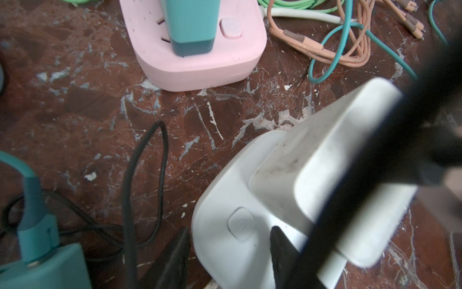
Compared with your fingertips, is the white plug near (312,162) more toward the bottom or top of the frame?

top

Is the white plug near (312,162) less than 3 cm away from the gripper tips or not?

no

